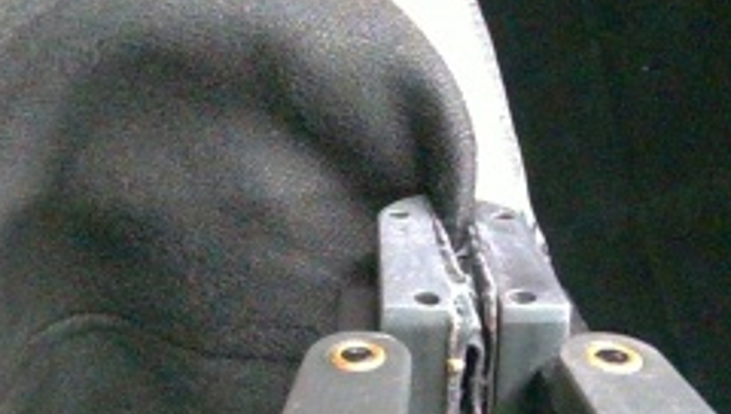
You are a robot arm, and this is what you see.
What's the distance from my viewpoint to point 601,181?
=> 134.2 cm
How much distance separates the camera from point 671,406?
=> 6.5 cm
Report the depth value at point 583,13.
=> 135.3 cm
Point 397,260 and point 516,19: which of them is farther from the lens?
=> Point 516,19
